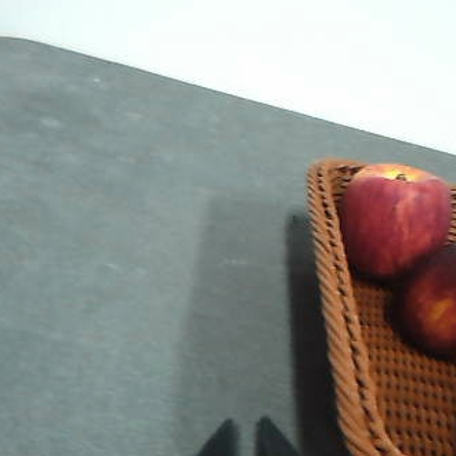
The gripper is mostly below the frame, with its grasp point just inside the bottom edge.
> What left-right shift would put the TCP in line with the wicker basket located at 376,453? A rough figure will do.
4 cm to the right or so.
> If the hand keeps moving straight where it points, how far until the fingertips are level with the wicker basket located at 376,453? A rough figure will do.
7 cm forward.
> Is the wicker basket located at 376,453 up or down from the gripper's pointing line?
Go down.
